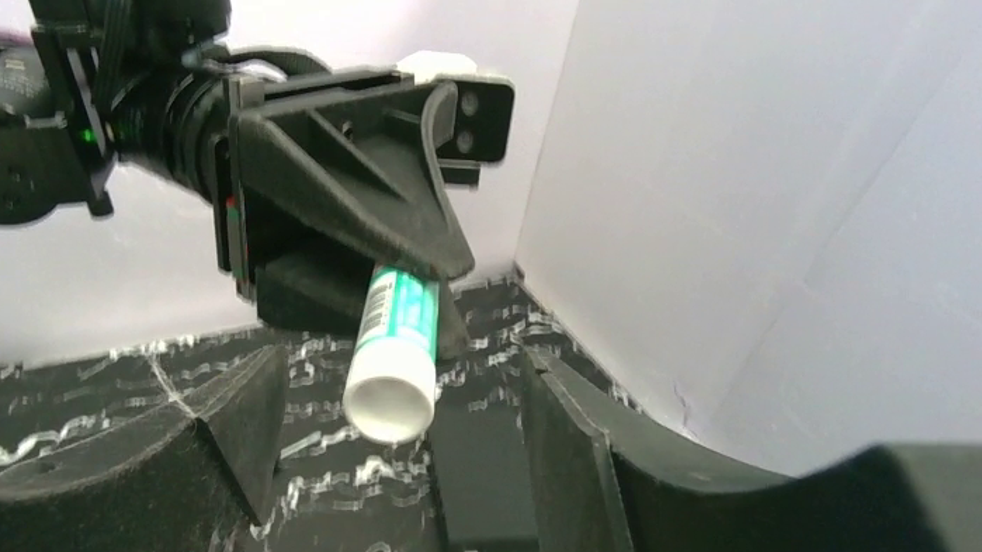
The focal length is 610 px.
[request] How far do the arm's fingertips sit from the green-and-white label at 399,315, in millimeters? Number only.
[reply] 12
